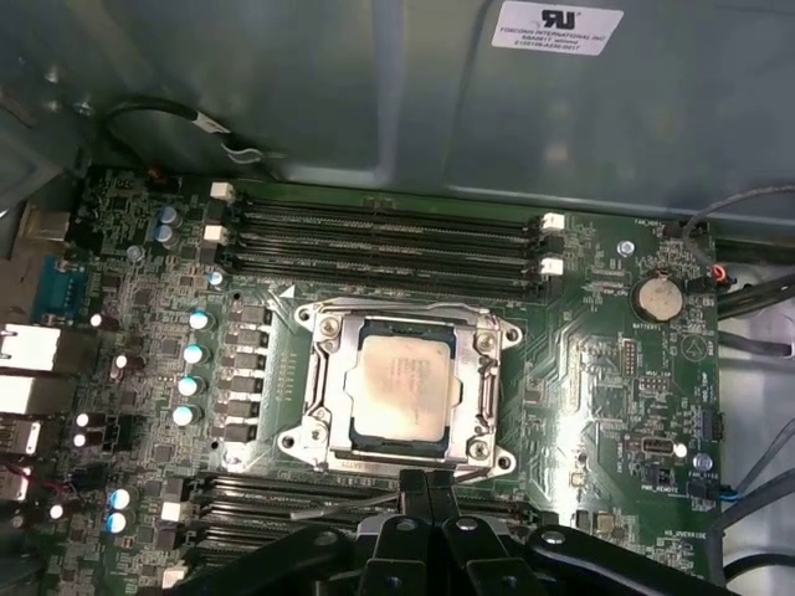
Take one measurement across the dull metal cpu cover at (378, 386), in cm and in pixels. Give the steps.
Actual size ~ 8.4 cm
Edge pixels: (304, 382), (499, 394)
Apparent size = sqrt((499 - 304)**2 + (394 - 382)**2) = 195 px
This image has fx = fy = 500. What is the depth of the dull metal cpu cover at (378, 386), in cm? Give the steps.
Depth = focal length * actual size / apparent size = 500 * 8.4 / 195 = 21.5 cm
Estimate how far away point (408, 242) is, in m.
0.228
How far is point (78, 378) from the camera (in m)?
0.215
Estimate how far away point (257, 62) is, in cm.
15.6
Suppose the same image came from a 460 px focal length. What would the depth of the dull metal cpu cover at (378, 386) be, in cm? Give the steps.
Depth = focal length * actual size / apparent size = 460 * 8.4 / 195 = 19.8 cm
